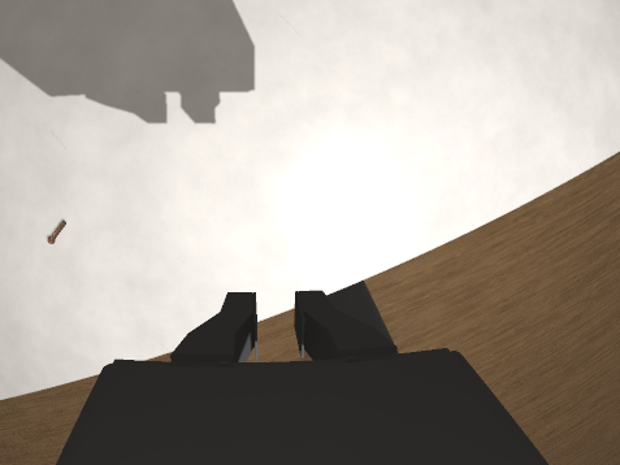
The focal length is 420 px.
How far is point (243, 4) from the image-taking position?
30.9 cm

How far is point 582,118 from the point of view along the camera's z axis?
1.177 feet

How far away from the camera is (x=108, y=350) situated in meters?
0.391

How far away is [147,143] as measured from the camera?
13.22 inches

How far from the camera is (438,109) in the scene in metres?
0.347

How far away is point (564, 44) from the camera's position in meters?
0.336

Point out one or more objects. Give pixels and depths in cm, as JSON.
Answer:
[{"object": "bolt", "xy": [56, 233], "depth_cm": 34.5}]

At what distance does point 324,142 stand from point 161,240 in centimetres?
17.1

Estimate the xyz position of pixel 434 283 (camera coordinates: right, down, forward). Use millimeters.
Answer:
(392, 163, 1260)

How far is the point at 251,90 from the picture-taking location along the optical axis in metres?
0.330

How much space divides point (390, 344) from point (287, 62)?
10.81 inches

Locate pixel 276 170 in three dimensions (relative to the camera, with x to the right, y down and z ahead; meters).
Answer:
(-0.029, -0.053, 0.351)

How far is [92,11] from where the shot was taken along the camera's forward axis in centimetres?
29.6

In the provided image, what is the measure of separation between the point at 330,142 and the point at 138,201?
0.179 m
